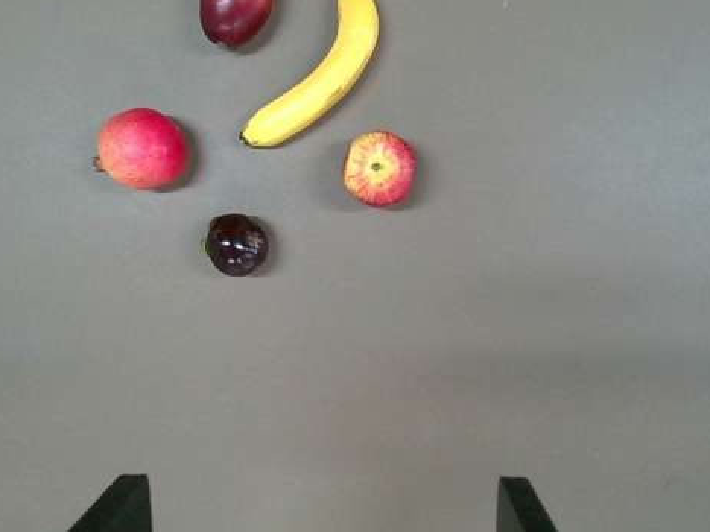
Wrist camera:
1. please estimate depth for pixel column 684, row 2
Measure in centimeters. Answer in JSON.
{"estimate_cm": 57.4}
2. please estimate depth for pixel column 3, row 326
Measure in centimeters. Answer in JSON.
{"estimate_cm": 62.0}
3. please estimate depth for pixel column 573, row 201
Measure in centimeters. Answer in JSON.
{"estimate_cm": 59.4}
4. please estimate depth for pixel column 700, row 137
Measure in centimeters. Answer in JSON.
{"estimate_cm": 58.5}
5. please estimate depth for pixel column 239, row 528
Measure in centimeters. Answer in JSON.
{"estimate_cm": 63.5}
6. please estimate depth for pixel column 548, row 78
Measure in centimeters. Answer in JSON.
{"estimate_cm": 58.4}
